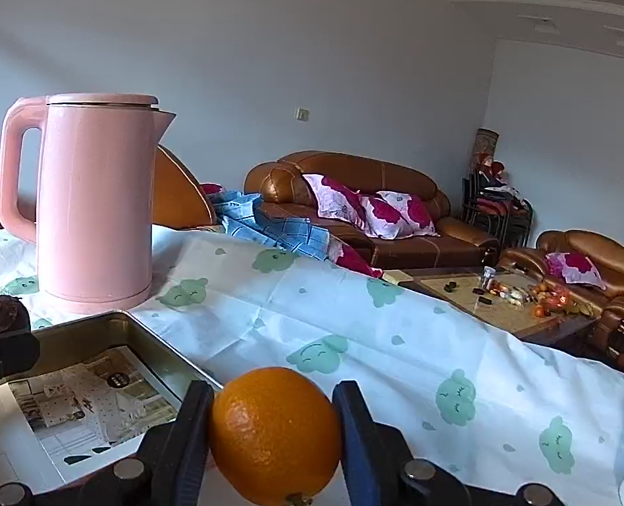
Of point 221,51 and point 586,272, which lies nearer to the camera?
Answer:
point 221,51
I'd like to know which is nearer the camera: point 571,188 or point 212,99.
Answer:
point 212,99
Next, the distance between point 221,51 and point 218,91. (Unit: m)
Answer:
0.28
Distance of point 399,322 from the lens in m?
Answer:
0.42
